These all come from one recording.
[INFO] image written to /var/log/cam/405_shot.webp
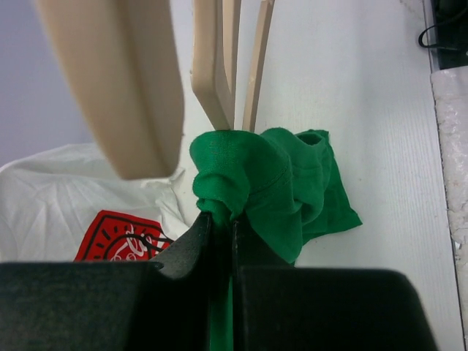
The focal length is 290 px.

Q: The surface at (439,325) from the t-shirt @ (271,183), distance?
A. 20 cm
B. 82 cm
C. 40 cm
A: C
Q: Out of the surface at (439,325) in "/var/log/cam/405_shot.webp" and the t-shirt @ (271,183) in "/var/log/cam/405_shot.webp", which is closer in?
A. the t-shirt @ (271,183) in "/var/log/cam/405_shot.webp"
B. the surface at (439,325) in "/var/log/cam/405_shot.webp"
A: A
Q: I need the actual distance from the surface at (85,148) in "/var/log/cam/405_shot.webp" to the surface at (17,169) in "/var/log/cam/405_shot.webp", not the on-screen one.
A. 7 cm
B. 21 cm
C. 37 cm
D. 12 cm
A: D
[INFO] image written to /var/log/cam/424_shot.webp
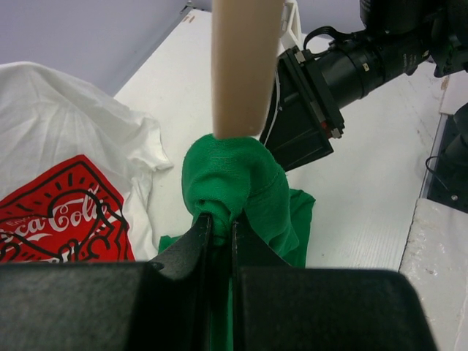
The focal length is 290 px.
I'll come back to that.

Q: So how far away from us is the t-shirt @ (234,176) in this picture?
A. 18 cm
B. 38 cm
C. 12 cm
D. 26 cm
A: C
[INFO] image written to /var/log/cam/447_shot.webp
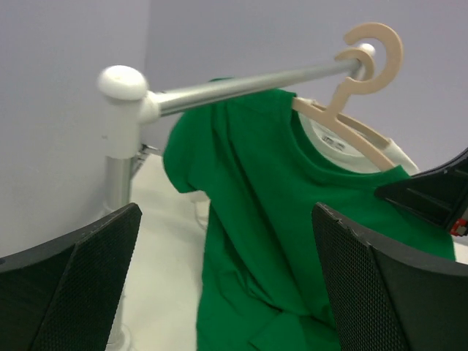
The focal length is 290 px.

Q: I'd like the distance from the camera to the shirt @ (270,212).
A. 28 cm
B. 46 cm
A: B
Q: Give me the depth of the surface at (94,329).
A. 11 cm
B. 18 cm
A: A
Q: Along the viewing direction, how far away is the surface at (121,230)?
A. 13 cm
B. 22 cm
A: A
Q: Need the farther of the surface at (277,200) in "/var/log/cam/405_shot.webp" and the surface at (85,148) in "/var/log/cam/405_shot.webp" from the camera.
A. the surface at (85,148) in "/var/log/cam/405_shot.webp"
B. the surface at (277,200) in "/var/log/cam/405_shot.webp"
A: A
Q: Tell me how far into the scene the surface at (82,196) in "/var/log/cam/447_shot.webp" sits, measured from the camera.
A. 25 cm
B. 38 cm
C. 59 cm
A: C
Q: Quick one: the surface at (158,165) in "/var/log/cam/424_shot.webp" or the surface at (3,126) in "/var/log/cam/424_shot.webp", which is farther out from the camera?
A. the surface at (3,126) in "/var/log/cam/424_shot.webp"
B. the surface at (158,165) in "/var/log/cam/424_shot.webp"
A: B
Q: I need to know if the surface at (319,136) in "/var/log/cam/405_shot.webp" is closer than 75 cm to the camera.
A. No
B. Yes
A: B
